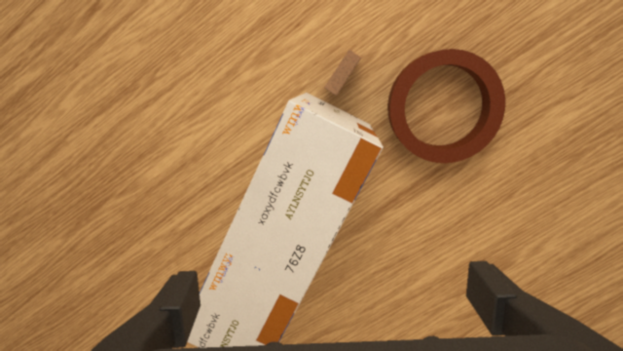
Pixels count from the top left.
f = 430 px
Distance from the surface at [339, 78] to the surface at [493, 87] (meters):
0.143
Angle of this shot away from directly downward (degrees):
13
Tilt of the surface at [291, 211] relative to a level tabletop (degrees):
0
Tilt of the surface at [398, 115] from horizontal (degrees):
0
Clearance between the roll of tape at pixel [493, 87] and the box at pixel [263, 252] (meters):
0.019
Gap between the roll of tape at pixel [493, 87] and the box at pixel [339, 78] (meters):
0.039
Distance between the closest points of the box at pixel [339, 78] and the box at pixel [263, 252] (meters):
0.012
